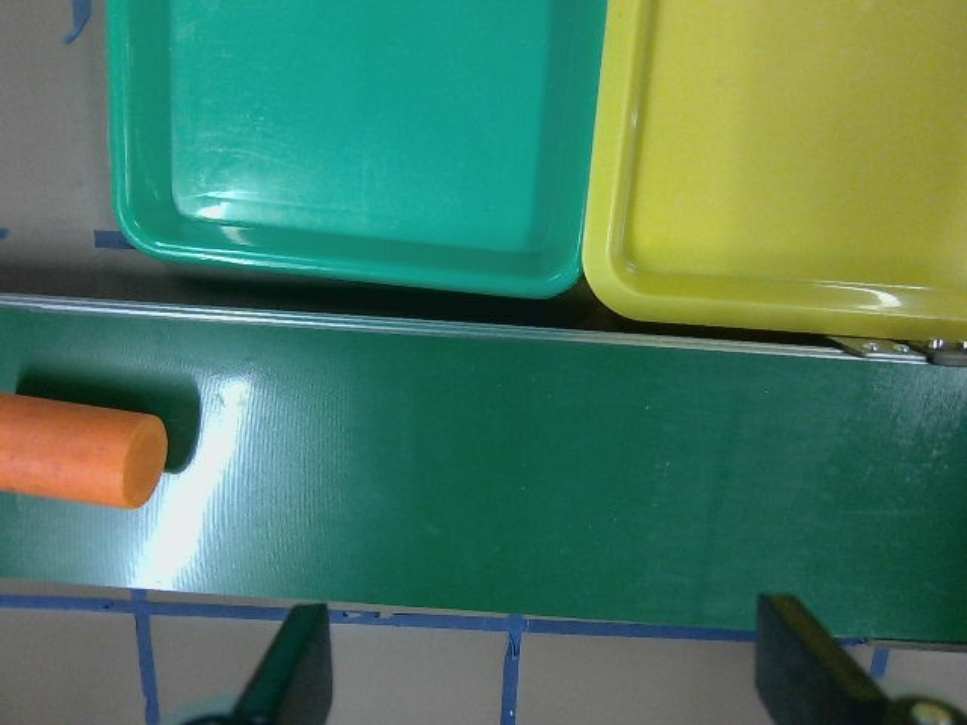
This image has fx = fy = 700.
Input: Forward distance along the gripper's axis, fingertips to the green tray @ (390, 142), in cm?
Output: 23.3
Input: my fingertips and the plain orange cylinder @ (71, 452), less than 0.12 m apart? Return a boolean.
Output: False
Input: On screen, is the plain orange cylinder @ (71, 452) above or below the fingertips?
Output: Above
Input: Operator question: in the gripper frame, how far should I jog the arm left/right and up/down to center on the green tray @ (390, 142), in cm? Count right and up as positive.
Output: (-6.4, 15.0)
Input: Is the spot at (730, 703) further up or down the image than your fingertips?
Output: Down
